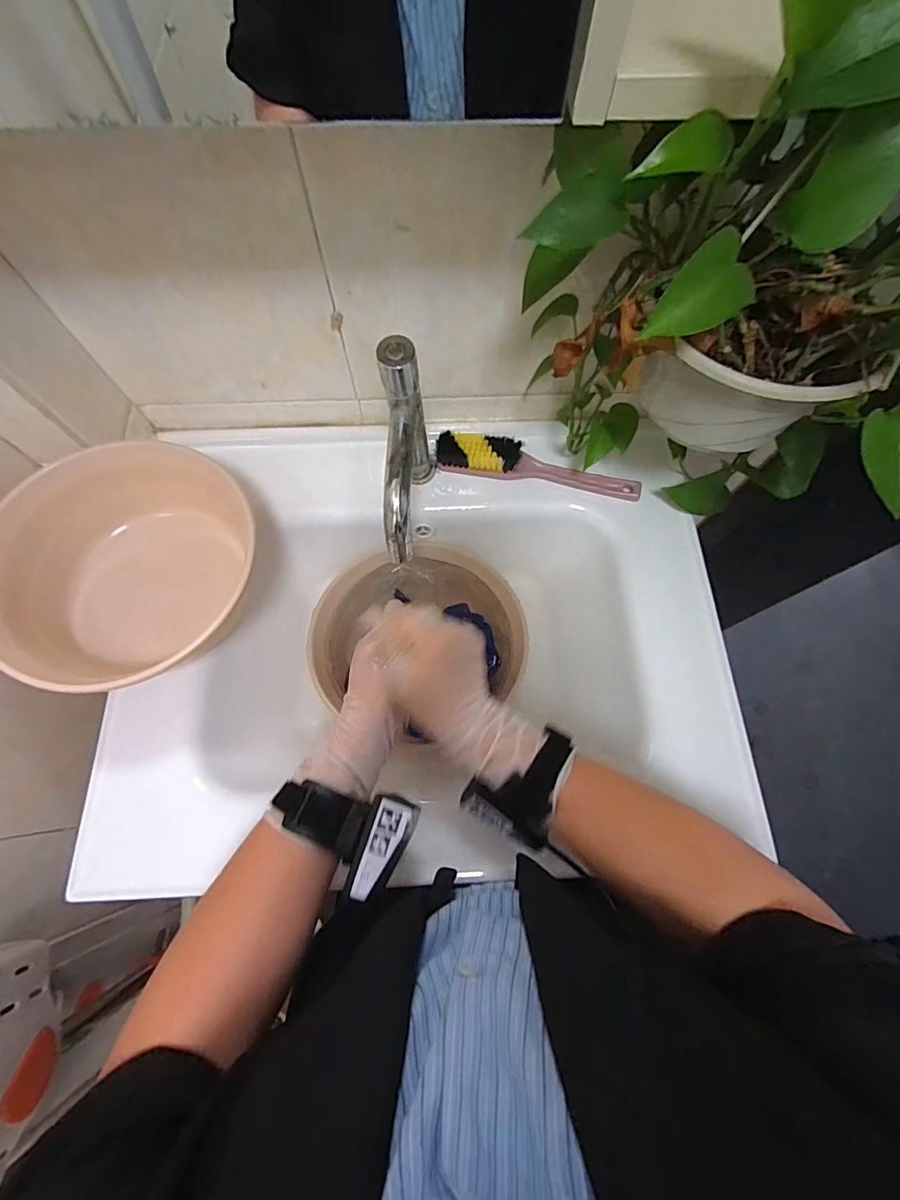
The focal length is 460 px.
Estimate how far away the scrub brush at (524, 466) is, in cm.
50.7
